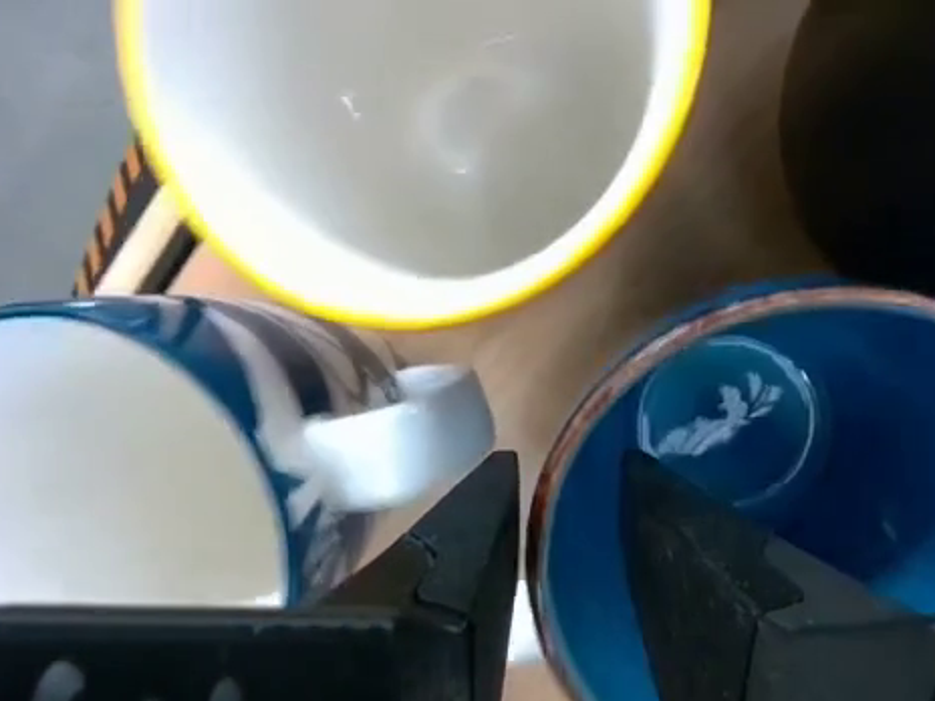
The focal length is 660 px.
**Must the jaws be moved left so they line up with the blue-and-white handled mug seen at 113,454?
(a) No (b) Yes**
(b)

